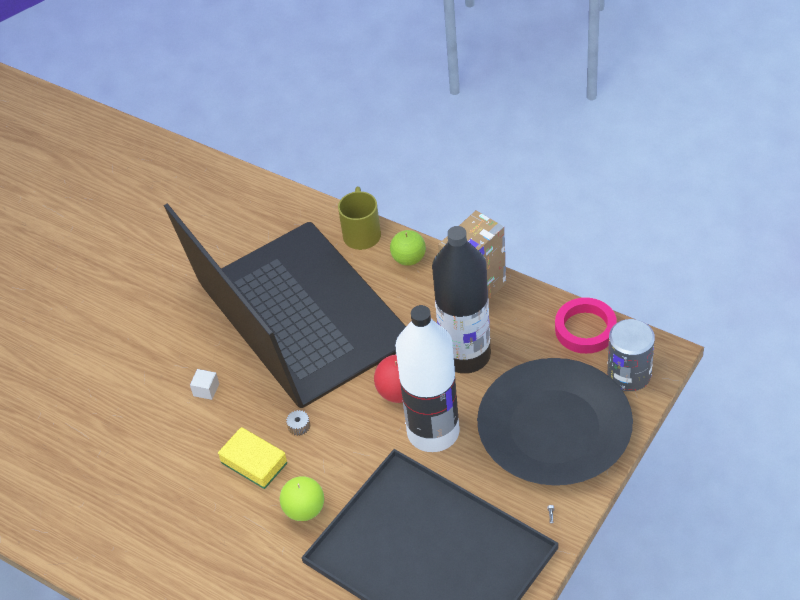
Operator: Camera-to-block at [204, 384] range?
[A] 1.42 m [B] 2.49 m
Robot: [B] 2.49 m
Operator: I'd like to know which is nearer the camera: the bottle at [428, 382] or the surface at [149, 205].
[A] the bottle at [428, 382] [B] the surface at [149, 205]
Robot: [A] the bottle at [428, 382]
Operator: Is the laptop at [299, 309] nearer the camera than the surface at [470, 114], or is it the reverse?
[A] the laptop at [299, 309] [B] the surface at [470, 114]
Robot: [A] the laptop at [299, 309]
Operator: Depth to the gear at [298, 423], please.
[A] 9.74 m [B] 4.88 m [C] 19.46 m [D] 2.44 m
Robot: [D] 2.44 m
